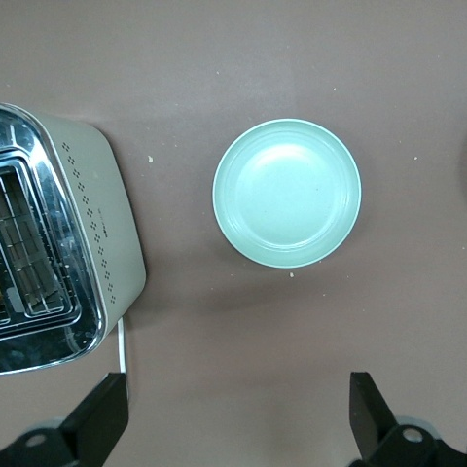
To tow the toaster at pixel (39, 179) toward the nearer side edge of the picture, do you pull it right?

no

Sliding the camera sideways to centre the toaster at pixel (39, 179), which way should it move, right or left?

left

